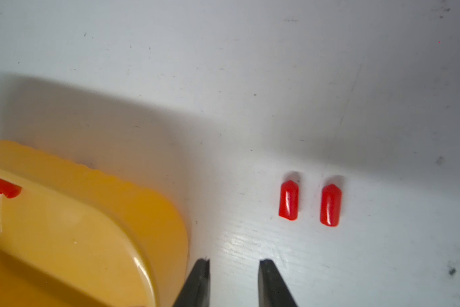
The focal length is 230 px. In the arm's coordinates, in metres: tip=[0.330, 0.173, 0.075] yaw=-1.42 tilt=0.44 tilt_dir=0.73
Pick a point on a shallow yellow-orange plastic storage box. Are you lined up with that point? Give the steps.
Shallow yellow-orange plastic storage box: pixel (32, 268)
Where the gripper would land: (254, 210)
Error right in the image ≈ -0.220 m
Error up in the image ≈ -0.078 m
Image right, in the arm's axes = (cos(yaw), sin(yaw)) = (cos(-1.42), sin(-1.42)) = (0.150, -0.989)
Image up, in the arm's axes = (-sin(yaw), cos(yaw)) = (0.989, 0.150)
Move = error right · image right + error up · image up = -0.220 · (0.150, -0.989) + (-0.078) · (0.989, 0.150) = (-0.110, 0.206) m
Goal = tip + move = (0.330, 0.173) + (-0.110, 0.206) = (0.220, 0.379) m
Distance to move = √((-0.110)² + 0.206²) = 0.234 m
Lined up (within 0.02 m)? 0.234 ≥ 0.02, so no
